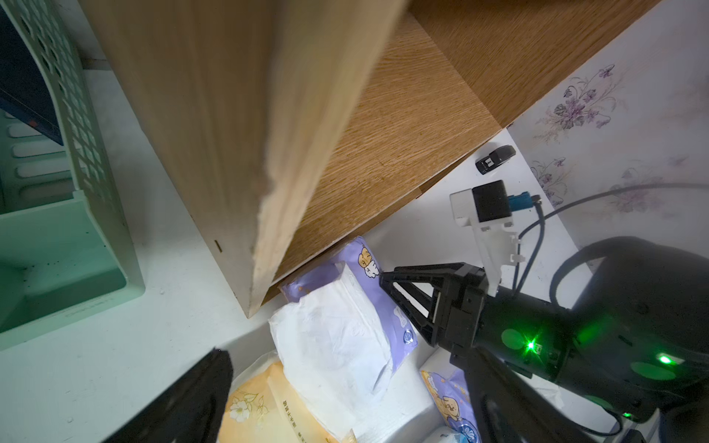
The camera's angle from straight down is 31°.
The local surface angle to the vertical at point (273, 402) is 82°.
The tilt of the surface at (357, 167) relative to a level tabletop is 4°.
